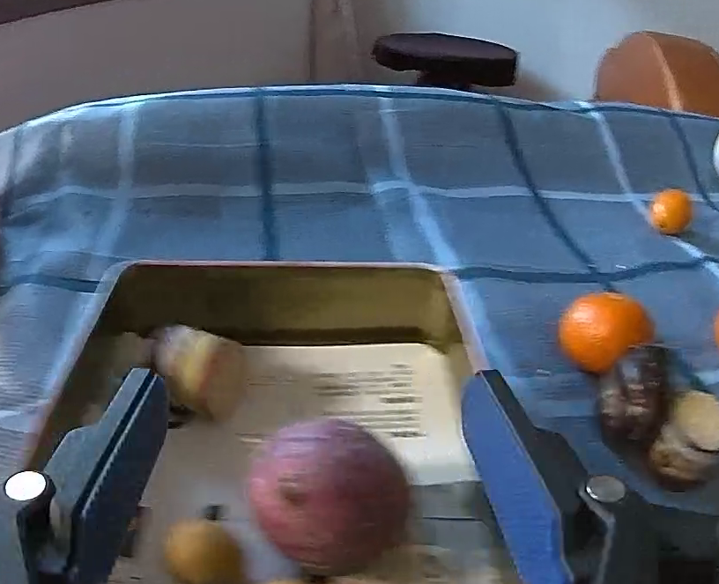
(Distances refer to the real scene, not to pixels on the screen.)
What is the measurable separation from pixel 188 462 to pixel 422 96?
1.158 feet

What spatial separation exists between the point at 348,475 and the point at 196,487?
0.072 meters

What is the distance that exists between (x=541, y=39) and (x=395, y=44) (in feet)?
2.510

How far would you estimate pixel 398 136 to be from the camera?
0.412 metres

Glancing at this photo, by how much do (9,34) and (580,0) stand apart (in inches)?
90.07

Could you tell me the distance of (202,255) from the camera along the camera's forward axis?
1.043ft

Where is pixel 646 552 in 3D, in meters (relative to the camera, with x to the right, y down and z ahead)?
(0.038, 0.035, 0.059)

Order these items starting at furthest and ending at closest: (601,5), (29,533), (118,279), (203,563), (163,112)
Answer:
1. (601,5)
2. (163,112)
3. (118,279)
4. (203,563)
5. (29,533)

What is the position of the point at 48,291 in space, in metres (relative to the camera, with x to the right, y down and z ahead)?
(-0.175, 0.003, 0.271)

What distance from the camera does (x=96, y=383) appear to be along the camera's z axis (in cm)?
20.2

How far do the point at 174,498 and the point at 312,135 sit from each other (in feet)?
0.975

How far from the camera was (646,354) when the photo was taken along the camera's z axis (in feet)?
0.664

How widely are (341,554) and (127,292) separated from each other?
0.492ft

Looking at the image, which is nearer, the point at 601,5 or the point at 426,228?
the point at 426,228

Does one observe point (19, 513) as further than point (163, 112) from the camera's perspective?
No

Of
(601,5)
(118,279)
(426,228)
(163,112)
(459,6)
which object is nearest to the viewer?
(118,279)

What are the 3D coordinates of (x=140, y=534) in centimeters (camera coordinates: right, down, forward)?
(-7.3, 8.6, 16.4)

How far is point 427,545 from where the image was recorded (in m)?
0.172

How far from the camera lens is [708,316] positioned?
29.1 cm

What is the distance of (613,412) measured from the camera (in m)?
0.204

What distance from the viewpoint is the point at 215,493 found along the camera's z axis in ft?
0.603

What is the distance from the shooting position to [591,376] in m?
0.246

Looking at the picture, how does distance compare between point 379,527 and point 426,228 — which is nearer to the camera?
point 379,527
